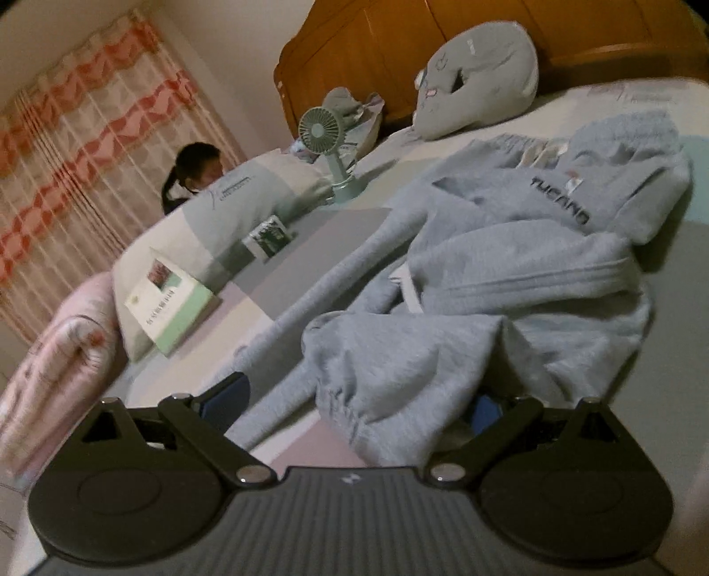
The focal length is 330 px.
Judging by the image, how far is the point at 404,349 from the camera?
0.149m

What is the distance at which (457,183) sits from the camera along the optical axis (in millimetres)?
227

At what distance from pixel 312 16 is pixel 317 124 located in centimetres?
87.0

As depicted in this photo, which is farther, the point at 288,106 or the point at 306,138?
the point at 288,106

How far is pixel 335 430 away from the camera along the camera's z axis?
0.222 metres

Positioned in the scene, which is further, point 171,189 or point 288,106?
point 288,106

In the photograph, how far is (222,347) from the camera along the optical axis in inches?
18.15

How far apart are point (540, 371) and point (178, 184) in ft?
4.725

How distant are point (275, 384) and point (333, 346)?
0.348ft

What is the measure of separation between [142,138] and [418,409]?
2.594 metres

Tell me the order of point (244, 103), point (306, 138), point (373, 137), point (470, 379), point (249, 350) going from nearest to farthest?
1. point (470, 379)
2. point (249, 350)
3. point (306, 138)
4. point (373, 137)
5. point (244, 103)

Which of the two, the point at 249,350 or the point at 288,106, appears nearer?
the point at 249,350

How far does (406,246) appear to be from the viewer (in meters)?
0.298

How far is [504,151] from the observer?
0.338 m

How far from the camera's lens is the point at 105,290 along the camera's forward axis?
83.5 cm

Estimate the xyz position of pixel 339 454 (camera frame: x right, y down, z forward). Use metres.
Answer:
(-0.008, 0.105, 0.204)

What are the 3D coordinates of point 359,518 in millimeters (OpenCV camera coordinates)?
(1, 38, 48)

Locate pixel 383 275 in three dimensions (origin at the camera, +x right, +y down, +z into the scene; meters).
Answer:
(0.027, -0.019, 0.281)

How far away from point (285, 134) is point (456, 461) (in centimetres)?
242.8

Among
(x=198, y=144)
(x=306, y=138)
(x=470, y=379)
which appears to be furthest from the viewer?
(x=198, y=144)

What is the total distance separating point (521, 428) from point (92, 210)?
8.548 feet

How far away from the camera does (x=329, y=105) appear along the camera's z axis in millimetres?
1064

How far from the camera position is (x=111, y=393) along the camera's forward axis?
67.5 centimetres
